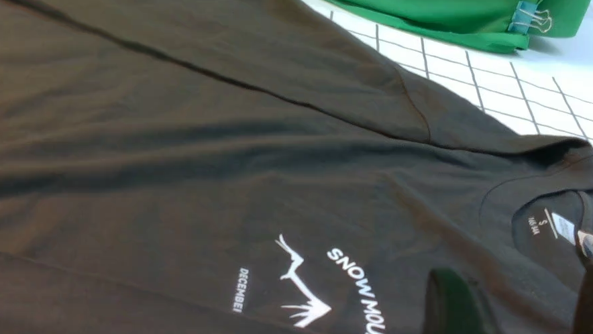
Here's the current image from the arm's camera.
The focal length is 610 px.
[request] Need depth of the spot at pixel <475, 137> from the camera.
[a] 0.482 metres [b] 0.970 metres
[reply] a
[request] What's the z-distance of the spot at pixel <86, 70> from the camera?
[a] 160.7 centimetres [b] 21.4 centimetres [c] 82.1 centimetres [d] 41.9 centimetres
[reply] d
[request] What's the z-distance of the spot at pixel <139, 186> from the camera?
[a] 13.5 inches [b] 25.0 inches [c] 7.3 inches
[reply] a
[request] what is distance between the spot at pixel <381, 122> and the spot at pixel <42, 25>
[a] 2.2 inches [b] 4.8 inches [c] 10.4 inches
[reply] c
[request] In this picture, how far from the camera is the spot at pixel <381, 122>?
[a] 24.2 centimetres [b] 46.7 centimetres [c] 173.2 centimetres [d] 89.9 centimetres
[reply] b
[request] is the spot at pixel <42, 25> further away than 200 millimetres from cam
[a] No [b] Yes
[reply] b
